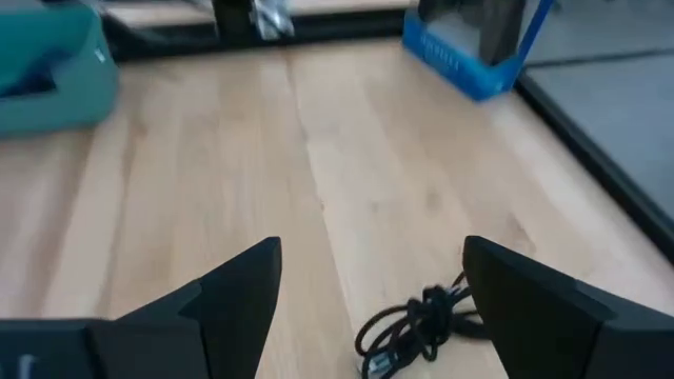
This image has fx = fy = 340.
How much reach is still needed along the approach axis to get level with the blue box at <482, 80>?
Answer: The blue box at <482, 80>: 13.2 inches.
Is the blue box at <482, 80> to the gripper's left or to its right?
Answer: My answer: right.
